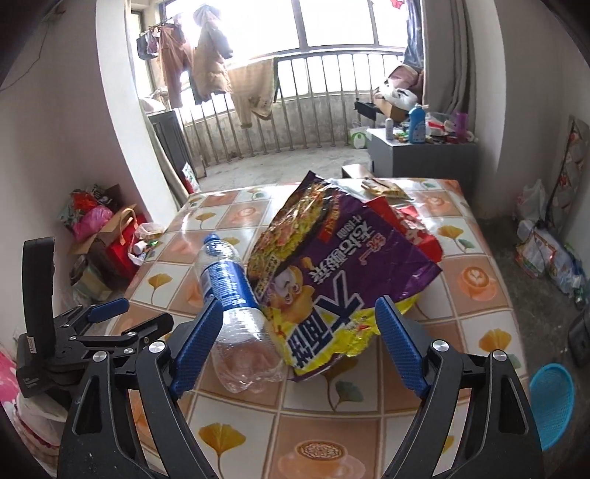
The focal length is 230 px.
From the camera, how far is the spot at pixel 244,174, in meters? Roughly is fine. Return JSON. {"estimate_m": 2.0}
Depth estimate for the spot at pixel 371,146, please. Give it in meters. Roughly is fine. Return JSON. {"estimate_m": 1.2}
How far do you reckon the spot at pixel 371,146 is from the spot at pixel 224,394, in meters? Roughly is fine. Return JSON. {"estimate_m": 1.3}
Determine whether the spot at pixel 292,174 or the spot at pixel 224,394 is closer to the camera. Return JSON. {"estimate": "spot at pixel 224,394"}
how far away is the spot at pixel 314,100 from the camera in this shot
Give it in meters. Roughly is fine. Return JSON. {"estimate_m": 2.0}
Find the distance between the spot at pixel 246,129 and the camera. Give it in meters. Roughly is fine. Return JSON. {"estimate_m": 2.2}
